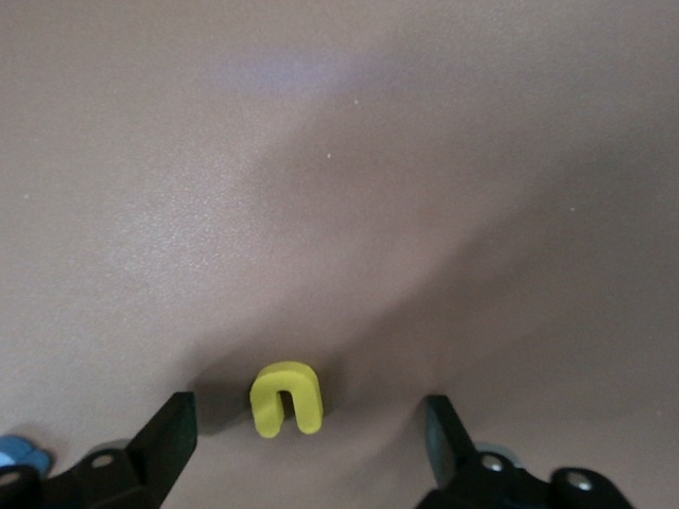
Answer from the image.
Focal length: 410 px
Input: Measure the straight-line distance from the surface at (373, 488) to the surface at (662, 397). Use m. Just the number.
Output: 0.108
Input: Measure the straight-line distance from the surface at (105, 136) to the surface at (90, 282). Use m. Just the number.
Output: 0.051
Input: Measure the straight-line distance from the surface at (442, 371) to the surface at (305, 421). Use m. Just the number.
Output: 0.051
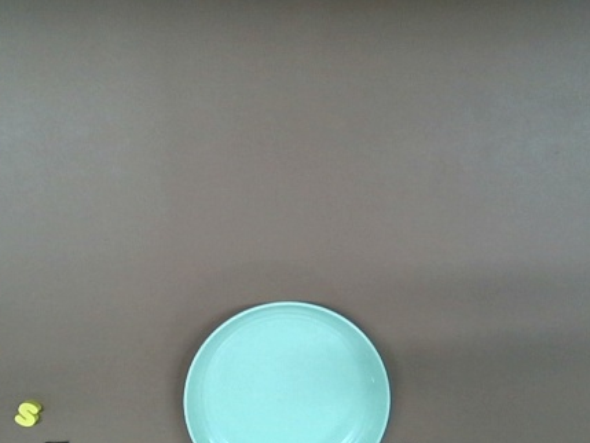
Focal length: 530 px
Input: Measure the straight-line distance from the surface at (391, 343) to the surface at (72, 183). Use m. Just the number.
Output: 0.348
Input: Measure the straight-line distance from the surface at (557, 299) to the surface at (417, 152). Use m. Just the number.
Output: 0.206
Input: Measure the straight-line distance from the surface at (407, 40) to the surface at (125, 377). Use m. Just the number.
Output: 0.425
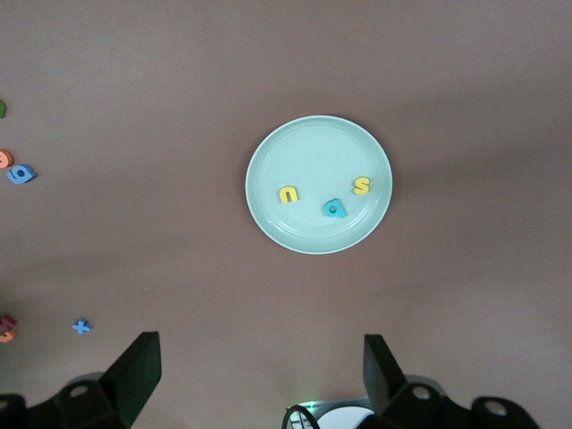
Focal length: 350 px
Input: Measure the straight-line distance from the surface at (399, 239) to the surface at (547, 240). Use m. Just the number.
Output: 0.222
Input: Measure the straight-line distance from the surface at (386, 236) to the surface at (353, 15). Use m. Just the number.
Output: 0.301
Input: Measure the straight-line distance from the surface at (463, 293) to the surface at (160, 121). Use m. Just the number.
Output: 0.531
